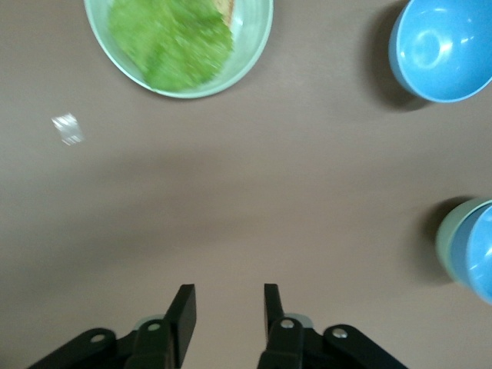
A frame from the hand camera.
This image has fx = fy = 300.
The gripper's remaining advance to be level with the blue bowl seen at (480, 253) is 268 mm.
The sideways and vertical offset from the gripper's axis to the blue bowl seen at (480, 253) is 352 mm right and 58 mm down.
